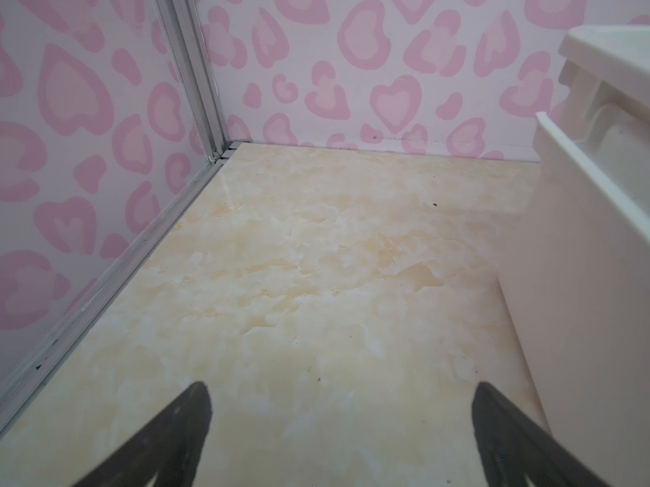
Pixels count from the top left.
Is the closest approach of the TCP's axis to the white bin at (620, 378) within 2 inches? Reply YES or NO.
NO

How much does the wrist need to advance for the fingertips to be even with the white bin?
Looks like 0.5 inches.

